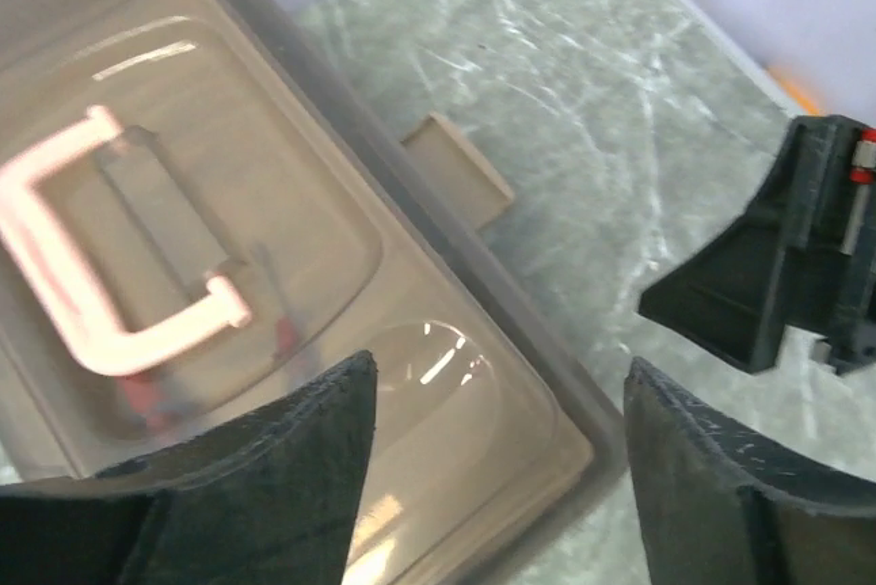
1. fingertips—the lid seen at column 189, row 253 distance? A rough figure will do. Tell me briefly.
The fingertips are 161 mm from the lid seen at column 189, row 253.
2. fingertips—the pink handle seen at column 117, row 353 distance? A rough figure will do. Tell me briefly.
The fingertips are 165 mm from the pink handle seen at column 117, row 353.
